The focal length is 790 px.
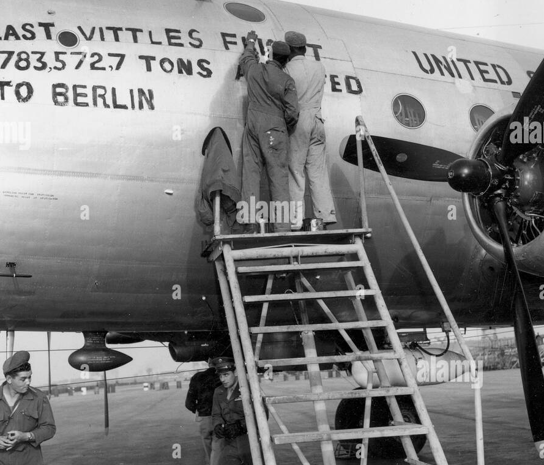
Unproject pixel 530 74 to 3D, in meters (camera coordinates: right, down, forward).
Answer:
(3.39, -2.07, 10.41)

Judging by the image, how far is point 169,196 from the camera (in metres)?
7.69

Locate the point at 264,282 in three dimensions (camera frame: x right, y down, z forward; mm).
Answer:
(-75, 518, 8104)

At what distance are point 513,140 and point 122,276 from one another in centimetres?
413

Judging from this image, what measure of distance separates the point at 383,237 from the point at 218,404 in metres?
2.59

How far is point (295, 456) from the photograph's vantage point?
41.9ft

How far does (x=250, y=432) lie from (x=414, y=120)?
4367 mm

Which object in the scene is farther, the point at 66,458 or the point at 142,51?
the point at 66,458

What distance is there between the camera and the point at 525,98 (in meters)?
7.82

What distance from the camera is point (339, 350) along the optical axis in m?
9.99

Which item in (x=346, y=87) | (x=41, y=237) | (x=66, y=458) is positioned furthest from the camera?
(x=66, y=458)

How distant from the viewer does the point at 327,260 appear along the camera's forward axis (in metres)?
8.10

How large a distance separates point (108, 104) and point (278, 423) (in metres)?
3.35

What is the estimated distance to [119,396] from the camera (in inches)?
1398

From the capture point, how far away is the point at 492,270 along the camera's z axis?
371 inches

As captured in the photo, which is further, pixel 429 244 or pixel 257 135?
pixel 429 244

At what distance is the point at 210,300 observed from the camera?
8381 mm

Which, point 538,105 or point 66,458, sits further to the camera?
point 66,458

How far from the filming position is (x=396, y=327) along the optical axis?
1031 cm

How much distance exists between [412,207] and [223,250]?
284cm

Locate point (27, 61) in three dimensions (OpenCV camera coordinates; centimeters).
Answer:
(-228, -160, 740)

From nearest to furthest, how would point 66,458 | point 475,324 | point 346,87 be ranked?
point 346,87, point 475,324, point 66,458

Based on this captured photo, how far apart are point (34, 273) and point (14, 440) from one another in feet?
5.46
